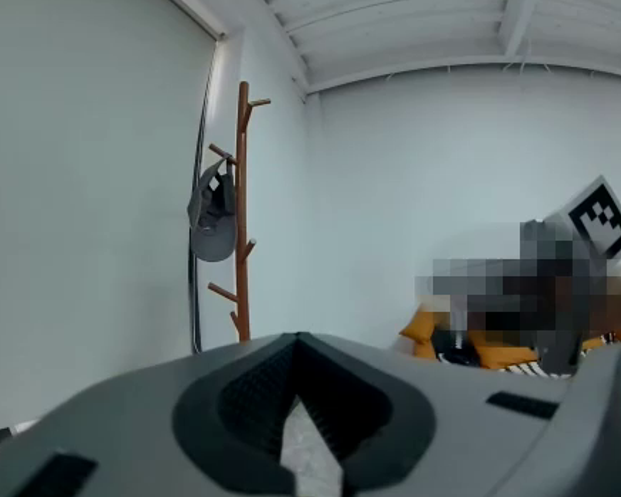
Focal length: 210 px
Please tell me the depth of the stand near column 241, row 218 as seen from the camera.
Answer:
Roughly 0.55 metres from the viewpoint.
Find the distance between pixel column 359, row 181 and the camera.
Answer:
It's 1.66 metres away.
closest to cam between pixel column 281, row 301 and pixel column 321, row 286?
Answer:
Pretty sure it's pixel column 281, row 301.
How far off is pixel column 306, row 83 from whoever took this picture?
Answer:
Estimated at 1.60 metres.
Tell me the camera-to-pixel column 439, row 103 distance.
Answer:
Roughly 1.40 metres.
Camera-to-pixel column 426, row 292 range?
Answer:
The camera is 1.47 metres from pixel column 426, row 292.
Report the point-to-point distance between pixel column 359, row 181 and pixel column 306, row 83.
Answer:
Around 1.03 metres, point to point.
